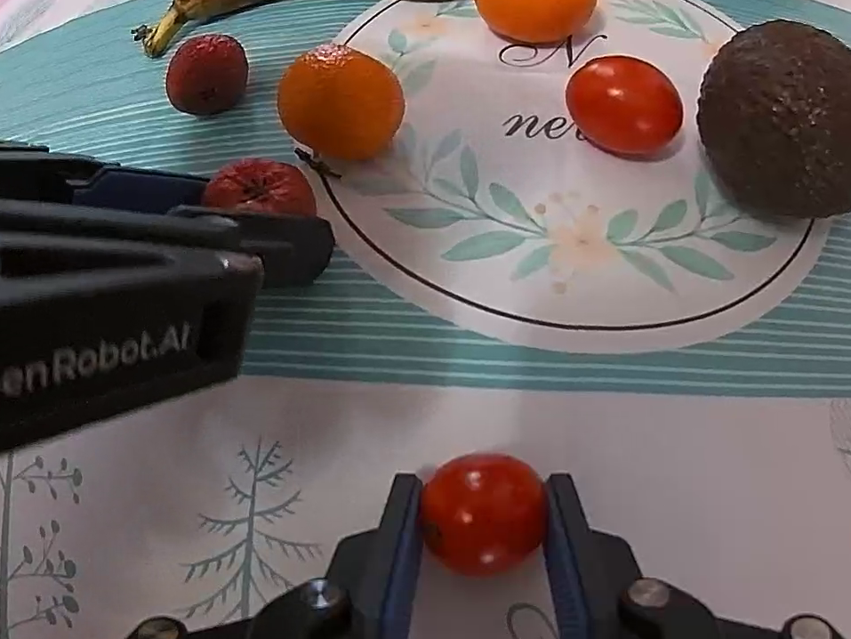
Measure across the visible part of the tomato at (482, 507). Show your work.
True size: about 2.6 cm
Endpoints: (482, 453), (482, 575)
Apparent size = 575 - 453 = 122 px
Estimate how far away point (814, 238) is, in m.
0.16
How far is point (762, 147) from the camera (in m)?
0.13
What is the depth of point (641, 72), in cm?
14.8
